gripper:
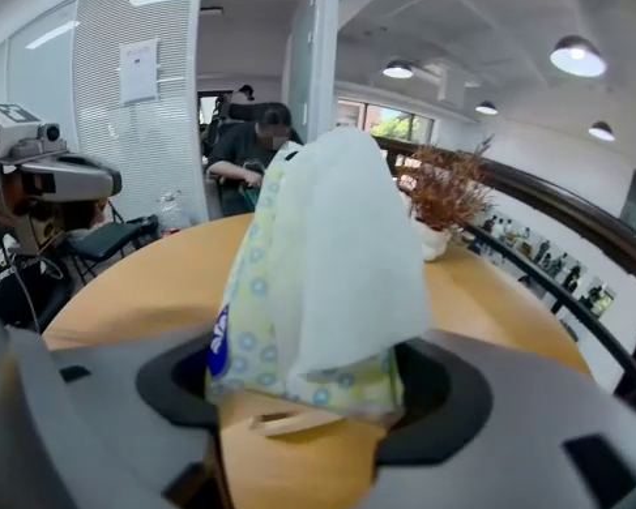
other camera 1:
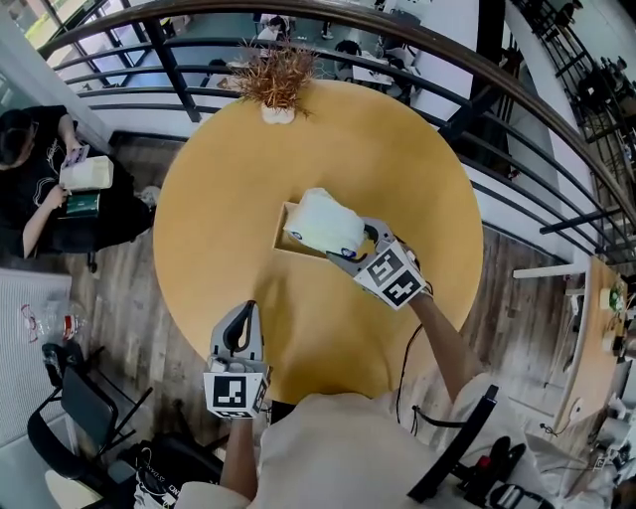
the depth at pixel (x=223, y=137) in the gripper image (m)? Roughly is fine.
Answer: around 0.9 m
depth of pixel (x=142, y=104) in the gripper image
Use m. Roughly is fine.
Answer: around 0.8 m
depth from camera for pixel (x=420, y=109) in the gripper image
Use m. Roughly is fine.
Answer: around 3.7 m
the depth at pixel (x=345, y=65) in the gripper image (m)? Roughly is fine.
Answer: around 2.6 m
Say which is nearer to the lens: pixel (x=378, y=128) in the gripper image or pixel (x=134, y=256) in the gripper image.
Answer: pixel (x=134, y=256) in the gripper image
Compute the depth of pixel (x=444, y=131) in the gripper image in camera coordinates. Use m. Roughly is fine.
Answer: around 4.3 m
